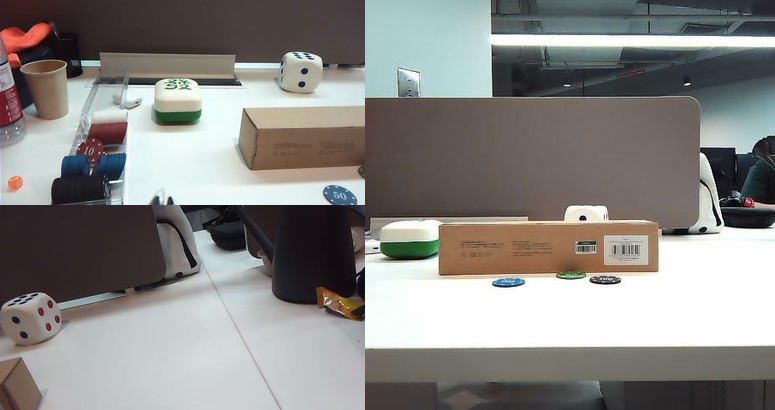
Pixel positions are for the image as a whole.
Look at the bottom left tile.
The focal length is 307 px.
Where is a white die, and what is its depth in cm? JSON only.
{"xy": [31, 317], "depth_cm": 57.3}
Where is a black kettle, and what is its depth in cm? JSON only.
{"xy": [318, 243], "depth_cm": 47.8}
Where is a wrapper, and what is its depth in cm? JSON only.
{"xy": [342, 303], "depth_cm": 47.1}
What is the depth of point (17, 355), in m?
0.572
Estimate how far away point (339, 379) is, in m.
0.345
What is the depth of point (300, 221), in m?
0.478
